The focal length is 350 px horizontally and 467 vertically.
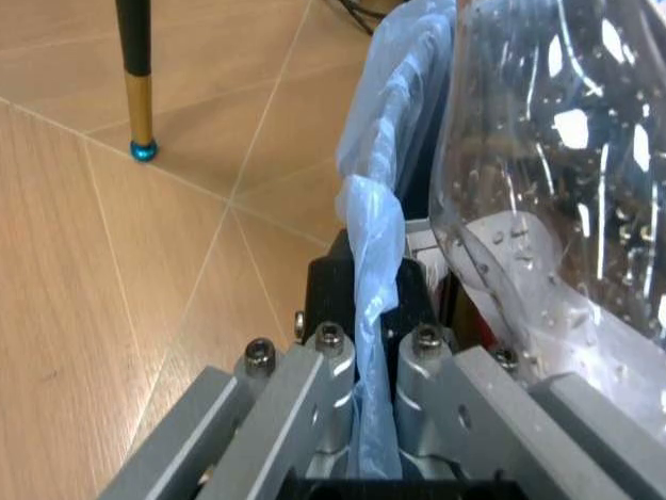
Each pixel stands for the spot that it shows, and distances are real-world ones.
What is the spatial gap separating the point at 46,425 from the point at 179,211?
8.43 inches

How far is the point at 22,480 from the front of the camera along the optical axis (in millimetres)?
306

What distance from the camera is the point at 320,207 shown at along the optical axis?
1.609 feet

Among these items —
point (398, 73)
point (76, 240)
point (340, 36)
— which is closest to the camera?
point (398, 73)

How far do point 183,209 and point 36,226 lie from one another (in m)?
0.159

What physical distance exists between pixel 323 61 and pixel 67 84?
1.268 ft

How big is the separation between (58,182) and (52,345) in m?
0.159

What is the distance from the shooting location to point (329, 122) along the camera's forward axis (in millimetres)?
558

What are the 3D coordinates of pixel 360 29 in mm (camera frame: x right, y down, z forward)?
(54, -323, 671)

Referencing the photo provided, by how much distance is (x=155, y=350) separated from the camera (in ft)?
1.218

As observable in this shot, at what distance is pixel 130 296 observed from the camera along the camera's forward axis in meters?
0.387

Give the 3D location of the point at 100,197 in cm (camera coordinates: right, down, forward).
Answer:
(-28.9, -4.9, 42.3)

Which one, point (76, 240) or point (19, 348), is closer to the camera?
point (19, 348)

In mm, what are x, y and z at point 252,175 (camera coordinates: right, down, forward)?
(-114, -79, 486)

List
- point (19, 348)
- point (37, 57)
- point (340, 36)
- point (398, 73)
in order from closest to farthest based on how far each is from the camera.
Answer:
point (398, 73)
point (19, 348)
point (37, 57)
point (340, 36)

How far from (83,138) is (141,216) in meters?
0.122

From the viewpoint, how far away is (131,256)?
404 millimetres

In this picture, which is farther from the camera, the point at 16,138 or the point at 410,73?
the point at 16,138

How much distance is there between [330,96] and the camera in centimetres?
58.1

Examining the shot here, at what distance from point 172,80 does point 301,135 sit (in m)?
0.205

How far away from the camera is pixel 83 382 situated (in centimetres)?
34.4

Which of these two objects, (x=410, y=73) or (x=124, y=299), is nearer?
(x=410, y=73)

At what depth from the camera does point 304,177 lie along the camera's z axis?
0.505 meters
